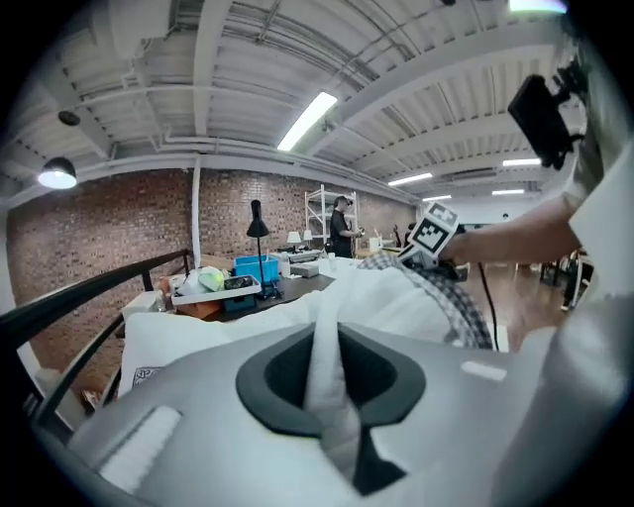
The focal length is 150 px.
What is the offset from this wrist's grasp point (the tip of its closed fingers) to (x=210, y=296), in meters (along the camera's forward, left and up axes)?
(0.392, 0.449, -0.131)

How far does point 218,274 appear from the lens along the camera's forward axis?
591mm

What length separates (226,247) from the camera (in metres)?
2.39

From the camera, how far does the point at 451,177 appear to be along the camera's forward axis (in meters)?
3.74

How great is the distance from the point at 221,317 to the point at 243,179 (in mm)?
2746

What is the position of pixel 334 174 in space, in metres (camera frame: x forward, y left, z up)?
(3.656, -0.331, 1.967)

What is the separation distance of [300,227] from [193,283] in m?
2.81

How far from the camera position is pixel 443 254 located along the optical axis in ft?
0.78

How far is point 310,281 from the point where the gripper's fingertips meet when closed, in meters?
0.88

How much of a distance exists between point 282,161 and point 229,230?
1799mm

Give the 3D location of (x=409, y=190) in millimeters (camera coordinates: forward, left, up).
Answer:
(4868, -3247, 2203)

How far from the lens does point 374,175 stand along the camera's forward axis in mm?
4505

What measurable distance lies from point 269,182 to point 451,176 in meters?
5.49

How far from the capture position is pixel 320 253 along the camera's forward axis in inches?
102.15

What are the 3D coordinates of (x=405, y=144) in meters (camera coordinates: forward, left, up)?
(2.550, -1.786, 2.261)

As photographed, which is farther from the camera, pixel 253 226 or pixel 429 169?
pixel 429 169

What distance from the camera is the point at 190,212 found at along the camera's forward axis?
202.4cm

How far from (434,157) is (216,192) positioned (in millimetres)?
5076

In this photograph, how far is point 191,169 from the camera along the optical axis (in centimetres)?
195.0

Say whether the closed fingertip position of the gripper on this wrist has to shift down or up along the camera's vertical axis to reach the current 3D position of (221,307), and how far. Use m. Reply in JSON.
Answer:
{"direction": "down", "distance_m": 0.209}

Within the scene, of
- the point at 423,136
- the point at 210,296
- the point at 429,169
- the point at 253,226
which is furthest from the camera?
the point at 429,169

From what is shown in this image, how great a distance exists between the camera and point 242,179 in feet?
8.14

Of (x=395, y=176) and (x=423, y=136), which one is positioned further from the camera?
(x=395, y=176)

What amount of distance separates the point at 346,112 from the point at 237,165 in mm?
2088

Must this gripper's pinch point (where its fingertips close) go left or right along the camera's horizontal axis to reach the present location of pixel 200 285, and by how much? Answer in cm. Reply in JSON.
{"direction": "left", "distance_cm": 51.7}

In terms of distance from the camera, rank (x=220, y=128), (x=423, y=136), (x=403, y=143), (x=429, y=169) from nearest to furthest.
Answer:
(x=220, y=128), (x=423, y=136), (x=403, y=143), (x=429, y=169)
